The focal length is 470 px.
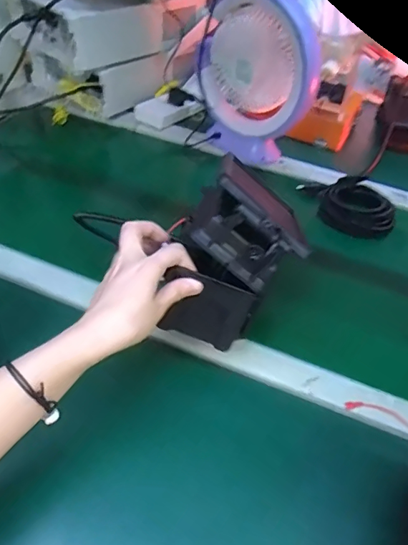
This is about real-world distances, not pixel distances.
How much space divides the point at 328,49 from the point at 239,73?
0.160m

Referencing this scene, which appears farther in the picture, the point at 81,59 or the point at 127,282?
the point at 81,59

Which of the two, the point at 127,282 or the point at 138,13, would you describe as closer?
the point at 127,282

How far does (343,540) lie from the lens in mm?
404

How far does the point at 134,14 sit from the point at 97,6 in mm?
71

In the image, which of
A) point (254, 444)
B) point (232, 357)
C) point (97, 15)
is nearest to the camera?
point (254, 444)

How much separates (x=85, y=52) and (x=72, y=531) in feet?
2.411

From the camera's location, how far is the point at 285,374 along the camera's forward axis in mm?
520

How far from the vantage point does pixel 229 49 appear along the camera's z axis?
0.792 meters

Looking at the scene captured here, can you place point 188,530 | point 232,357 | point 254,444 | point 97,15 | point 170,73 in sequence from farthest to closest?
point 170,73 → point 97,15 → point 232,357 → point 254,444 → point 188,530

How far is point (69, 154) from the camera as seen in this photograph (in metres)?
0.946

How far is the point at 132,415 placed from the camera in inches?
17.90

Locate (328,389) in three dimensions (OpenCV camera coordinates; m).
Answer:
(0.138, 0.131, 0.516)

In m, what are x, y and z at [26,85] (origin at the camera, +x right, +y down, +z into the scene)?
(-0.366, -0.384, 0.981)

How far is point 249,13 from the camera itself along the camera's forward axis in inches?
29.49

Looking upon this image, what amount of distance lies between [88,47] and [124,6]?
9.4 centimetres

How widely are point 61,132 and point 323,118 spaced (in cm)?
51.0

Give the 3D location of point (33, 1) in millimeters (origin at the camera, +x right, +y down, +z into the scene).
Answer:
(-305, -485, 855)

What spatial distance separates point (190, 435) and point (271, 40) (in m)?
0.643

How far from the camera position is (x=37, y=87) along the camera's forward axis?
0.987 metres

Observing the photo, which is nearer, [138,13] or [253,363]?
[253,363]

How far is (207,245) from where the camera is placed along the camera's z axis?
43.8 centimetres

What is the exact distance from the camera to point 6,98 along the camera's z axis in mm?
976
